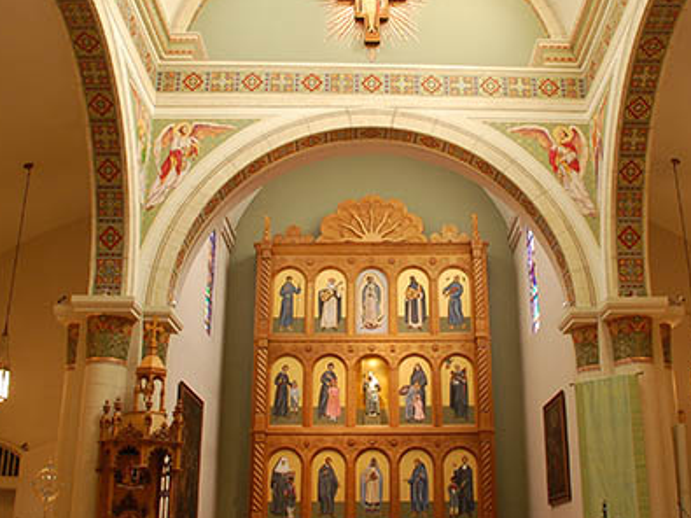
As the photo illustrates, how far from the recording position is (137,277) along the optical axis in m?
10.4

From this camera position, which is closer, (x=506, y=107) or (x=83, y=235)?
(x=506, y=107)

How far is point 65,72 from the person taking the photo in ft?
35.2

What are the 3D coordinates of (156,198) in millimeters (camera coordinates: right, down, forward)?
(-2135, -684, 10846)

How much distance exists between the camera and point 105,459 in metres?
9.55

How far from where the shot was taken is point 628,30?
377 inches

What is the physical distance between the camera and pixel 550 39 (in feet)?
38.8

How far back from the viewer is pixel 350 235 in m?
18.0

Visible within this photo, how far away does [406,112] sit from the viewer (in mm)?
11396

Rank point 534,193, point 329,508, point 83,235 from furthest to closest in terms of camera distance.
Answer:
point 329,508
point 83,235
point 534,193

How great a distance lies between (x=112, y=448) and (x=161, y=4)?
5098 millimetres

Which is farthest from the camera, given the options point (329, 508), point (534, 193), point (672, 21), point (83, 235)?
point (329, 508)

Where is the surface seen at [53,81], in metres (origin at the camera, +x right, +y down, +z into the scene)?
(-3.28, -2.00, 10.80)

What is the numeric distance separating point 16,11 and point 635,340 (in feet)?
23.4

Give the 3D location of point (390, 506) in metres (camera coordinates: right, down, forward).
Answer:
(0.79, 4.27, 16.52)

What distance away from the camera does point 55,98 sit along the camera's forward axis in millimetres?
11146

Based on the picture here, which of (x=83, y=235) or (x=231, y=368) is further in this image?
(x=231, y=368)

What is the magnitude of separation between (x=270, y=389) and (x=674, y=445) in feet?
28.7

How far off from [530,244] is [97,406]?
904 cm

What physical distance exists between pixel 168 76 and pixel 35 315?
13.5 feet

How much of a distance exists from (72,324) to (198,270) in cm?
496

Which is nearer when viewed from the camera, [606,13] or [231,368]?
[606,13]

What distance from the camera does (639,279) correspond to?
33.8 feet
